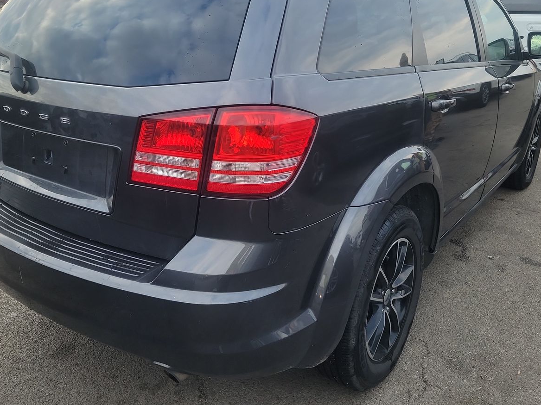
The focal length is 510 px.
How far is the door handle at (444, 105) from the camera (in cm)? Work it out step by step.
Edge pixels: (429, 106), (456, 104)
True size ≈ 9.9 cm
Size in the image = sqrt((456 - 429)^2 + (106 - 104)^2) = 27 px
Distance from the camera = focal length * true size / size in the image = 510 * 9.9 / 27 = 187.0 cm
